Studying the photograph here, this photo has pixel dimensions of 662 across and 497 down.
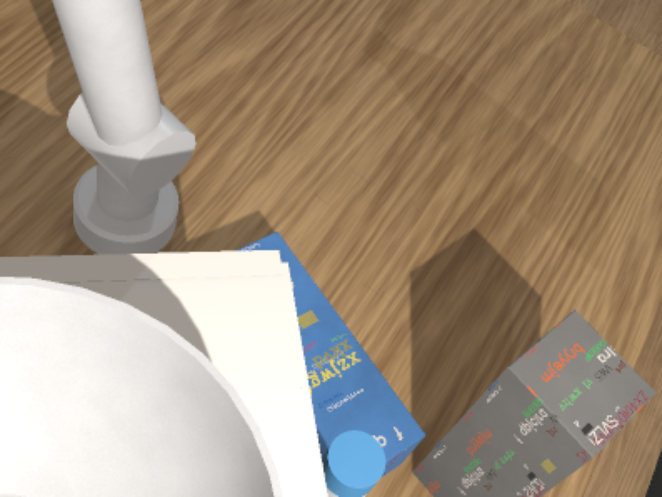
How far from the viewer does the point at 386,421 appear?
0.649 metres

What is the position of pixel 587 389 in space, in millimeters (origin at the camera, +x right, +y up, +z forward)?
(158, -87, 546)

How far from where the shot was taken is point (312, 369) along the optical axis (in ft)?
2.160

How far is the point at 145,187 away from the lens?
2.196ft

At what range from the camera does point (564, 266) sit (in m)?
0.849

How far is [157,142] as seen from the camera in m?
0.634

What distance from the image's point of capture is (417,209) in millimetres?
845

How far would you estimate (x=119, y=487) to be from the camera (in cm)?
34.7

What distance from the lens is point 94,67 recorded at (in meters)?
0.553

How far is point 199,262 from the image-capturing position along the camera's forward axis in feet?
1.380
